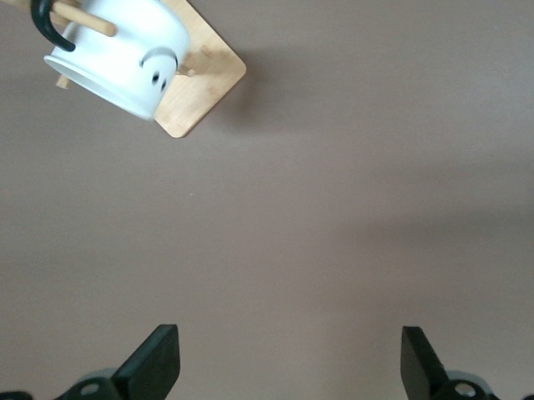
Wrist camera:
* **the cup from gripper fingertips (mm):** 264
